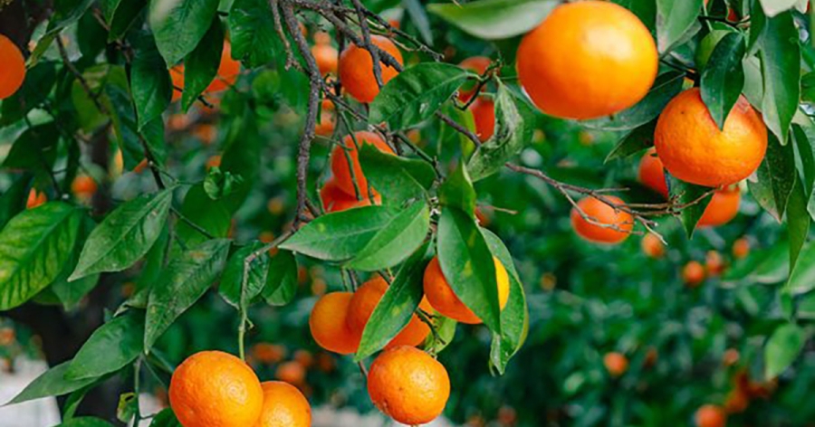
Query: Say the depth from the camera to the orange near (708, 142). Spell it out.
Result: nine hundred nine millimetres
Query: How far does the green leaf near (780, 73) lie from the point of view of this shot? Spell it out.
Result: nine hundred one millimetres
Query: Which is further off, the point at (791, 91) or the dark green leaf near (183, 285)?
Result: the dark green leaf near (183, 285)
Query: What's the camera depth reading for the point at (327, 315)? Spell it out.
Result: one thousand forty millimetres
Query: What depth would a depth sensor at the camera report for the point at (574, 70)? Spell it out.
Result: eight hundred twenty-five millimetres
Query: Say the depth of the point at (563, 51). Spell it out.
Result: eight hundred twenty-seven millimetres
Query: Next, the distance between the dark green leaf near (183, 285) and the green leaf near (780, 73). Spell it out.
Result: four hundred seventeen millimetres
